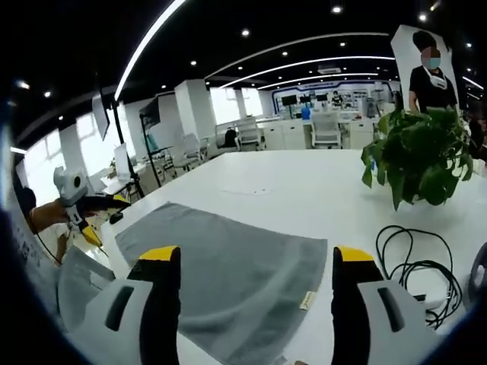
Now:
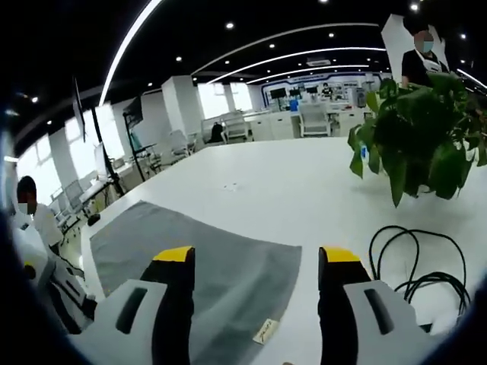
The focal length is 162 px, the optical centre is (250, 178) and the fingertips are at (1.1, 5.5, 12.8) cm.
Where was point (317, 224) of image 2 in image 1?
[336, 224]
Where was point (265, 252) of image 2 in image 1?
[298, 244]
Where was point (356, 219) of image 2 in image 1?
[365, 220]
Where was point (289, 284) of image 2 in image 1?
[319, 268]
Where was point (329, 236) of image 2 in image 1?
[345, 233]
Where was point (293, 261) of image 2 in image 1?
[320, 251]
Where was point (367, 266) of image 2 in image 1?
[374, 255]
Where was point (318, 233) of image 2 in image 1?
[337, 230]
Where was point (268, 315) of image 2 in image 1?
[308, 289]
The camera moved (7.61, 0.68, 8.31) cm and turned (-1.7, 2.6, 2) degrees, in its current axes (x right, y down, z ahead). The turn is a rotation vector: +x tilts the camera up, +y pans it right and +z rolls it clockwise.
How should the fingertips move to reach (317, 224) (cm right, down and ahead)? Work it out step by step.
Same point in image 1: (336, 224)
Lens distortion: too large to triangulate
Depth by eye ≈ 30.9 cm
Right of the camera ≈ 14.1 cm
Down from the camera ≈ 9.8 cm
From the fingertips = (right, down, depth) - fingertips = (14.1, 9.8, 30.9) - (1.1, 5.5, 12.8) = (13.0, 4.3, 18.1) cm
Is that point where the fingertips would close? no
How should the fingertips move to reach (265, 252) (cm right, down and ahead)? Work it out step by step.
Same point in image 1: (298, 244)
Lens distortion: too large to triangulate
Depth by eye ≈ 28.1 cm
Right of the camera ≈ 2.7 cm
Down from the camera ≈ 14.0 cm
From the fingertips = (right, down, depth) - fingertips = (2.7, 14.0, 28.1) - (1.1, 5.5, 12.8) = (1.6, 8.5, 15.3) cm
Is that point where the fingertips would close? no
